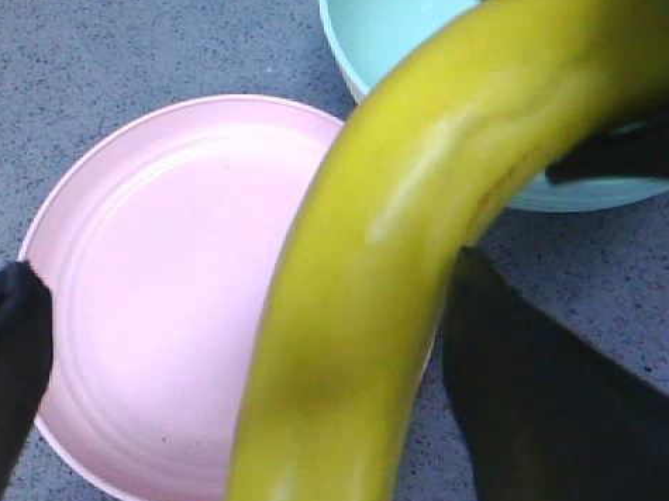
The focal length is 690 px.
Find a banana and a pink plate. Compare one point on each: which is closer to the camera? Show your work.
Banana: pixel (588, 47), depth ≈ 12.7 cm
Pink plate: pixel (152, 244), depth ≈ 35.2 cm
Depths: 12.7 < 35.2
Closer: banana
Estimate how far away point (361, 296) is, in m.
0.13
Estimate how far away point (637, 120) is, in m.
0.13
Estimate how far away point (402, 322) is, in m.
0.13
